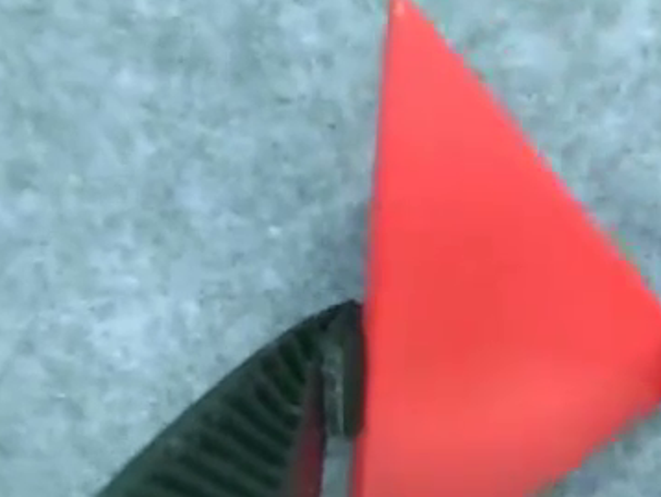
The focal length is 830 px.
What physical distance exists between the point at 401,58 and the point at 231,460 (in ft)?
0.160

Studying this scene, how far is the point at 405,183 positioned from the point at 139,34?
42 mm

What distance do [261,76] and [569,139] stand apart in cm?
4.3

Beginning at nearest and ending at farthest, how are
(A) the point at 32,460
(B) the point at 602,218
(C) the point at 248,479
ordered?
(C) the point at 248,479 → (B) the point at 602,218 → (A) the point at 32,460

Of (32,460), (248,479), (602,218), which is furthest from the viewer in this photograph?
(32,460)

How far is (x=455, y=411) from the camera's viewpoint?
11.2 cm

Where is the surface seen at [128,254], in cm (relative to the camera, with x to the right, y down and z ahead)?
(-2.9, 0.1, 12.7)

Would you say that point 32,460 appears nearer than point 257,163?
No

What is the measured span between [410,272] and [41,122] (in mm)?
55

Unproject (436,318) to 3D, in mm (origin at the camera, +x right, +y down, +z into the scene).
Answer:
(14, 9, 108)

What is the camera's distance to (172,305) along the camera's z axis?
12.9 centimetres

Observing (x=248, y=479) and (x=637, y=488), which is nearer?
(x=248, y=479)

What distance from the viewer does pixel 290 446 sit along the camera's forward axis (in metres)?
0.097

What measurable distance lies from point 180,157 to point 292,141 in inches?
0.63

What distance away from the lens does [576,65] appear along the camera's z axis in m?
0.106

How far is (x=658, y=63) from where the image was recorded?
105 millimetres

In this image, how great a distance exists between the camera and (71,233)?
4.99 inches

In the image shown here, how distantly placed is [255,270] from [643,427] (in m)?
0.065

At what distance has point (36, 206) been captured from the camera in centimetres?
12.6

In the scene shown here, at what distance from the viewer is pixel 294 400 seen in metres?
0.104

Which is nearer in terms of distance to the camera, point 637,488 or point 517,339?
point 517,339

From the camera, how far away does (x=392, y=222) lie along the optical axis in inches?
4.08

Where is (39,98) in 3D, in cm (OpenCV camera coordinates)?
(-3.9, -2.1, 11.9)
